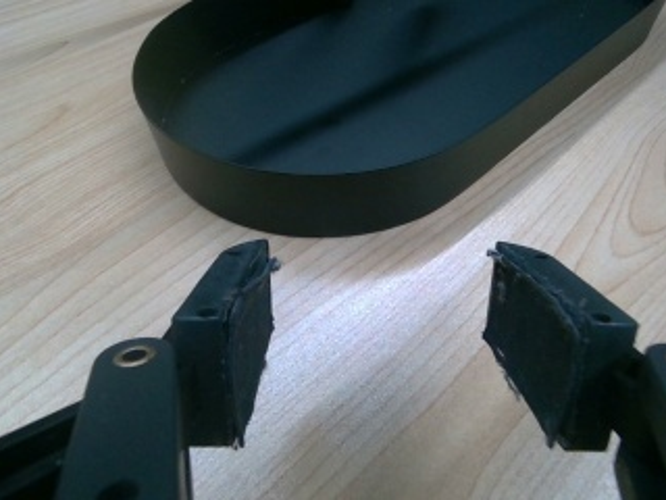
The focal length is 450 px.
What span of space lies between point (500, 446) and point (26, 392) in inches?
5.28

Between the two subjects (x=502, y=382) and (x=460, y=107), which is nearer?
(x=502, y=382)

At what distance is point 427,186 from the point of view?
15.2 centimetres

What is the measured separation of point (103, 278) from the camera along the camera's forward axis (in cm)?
15.5

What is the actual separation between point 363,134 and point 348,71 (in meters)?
0.047

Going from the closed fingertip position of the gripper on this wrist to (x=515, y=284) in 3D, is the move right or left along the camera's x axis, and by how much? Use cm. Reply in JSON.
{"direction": "right", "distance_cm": 2.4}

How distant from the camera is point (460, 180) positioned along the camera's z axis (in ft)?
0.535

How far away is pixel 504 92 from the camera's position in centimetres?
20.8

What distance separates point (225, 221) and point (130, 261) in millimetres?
36

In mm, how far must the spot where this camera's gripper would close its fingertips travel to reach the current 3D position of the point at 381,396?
36

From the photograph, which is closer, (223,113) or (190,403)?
(190,403)

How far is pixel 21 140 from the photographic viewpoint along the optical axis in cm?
20.2

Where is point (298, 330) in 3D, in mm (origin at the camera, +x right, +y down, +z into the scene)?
(-11, 25, 140)

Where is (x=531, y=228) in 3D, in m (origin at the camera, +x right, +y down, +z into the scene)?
(0.072, -0.008, 0.161)

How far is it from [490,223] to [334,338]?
7.2cm

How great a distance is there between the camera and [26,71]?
237 millimetres

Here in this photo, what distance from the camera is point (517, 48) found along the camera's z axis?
230 mm

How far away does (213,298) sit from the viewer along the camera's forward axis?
0.077m

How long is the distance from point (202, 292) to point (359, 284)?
0.077 metres

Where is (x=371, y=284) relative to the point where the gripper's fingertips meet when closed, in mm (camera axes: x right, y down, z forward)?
(2, 4, 36)

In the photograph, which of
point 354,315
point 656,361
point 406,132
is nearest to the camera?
point 656,361

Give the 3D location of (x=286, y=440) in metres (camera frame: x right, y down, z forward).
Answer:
(-0.012, 0.051, 0.120)

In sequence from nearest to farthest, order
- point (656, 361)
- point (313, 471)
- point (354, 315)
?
point (656, 361), point (313, 471), point (354, 315)

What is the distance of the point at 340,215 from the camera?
152mm

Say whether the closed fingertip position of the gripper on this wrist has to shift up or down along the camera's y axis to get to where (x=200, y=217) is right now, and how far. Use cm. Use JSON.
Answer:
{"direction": "up", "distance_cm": 2.0}

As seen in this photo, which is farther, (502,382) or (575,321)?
(502,382)
